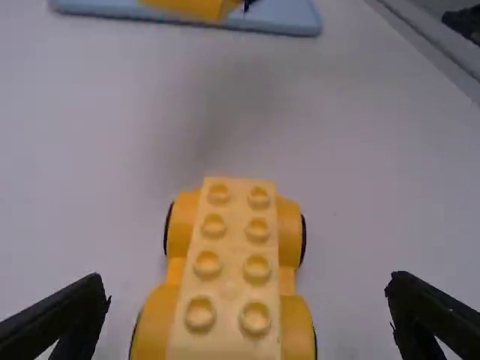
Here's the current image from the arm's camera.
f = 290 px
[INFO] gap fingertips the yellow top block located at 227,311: 1.1 centimetres.
